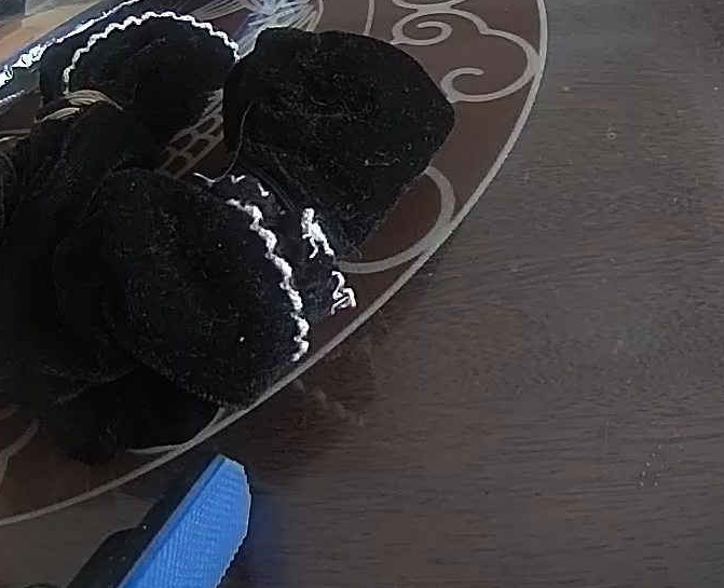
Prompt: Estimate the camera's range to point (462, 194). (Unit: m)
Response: 0.149

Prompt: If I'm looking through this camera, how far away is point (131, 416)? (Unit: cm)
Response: 11.4

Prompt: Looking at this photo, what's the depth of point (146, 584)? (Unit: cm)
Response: 8.1

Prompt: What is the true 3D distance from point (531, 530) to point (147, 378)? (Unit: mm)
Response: 70

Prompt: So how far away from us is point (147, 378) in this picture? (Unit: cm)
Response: 11.0

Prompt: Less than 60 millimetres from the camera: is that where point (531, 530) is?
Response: No

